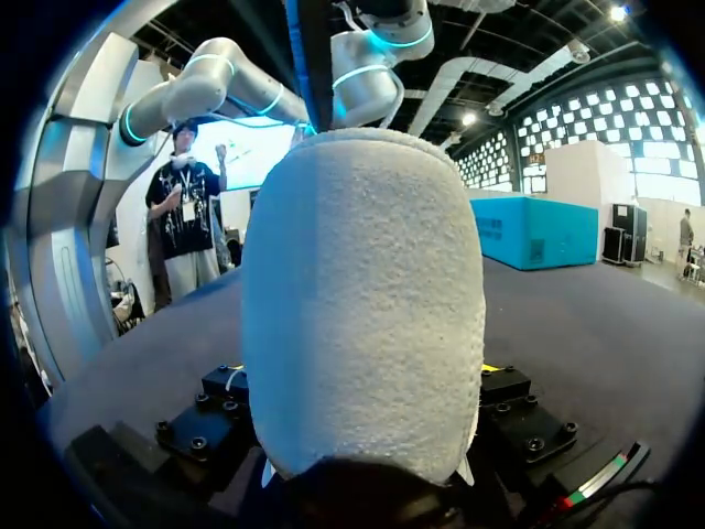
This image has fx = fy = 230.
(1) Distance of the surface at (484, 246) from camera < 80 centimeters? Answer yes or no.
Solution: Yes
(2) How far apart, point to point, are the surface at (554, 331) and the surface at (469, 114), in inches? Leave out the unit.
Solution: 292.9
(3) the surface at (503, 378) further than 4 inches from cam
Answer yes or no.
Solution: No
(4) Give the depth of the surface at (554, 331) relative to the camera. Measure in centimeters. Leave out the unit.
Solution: 17.1
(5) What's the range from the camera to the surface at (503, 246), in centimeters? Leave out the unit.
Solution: 43.1
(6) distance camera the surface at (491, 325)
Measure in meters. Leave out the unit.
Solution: 0.205
